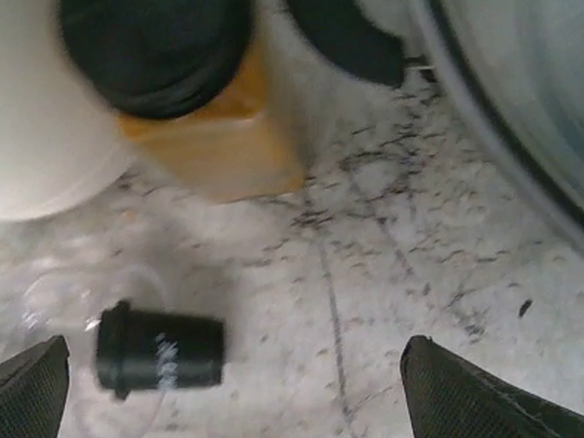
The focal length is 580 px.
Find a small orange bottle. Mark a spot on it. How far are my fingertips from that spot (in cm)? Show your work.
Where the fingertips would meet: pixel (221, 357), depth ≈ 14.9 cm
Small orange bottle: pixel (157, 3), depth ≈ 11.9 cm
Ahead = object depth − fingertip depth = 11.9 − 14.9 = -3.0 cm
Right of the fingertips ≈ -1.2 cm
Down from the fingertips ≈ -7.7 cm
Distance = √(ahead² + right² + down²) = √((-3.0)² + (-1.2)² + (-7.7)²) = 8.4 cm
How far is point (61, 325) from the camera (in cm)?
23.8
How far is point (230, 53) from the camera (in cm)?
12.3
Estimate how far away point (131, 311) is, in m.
0.205
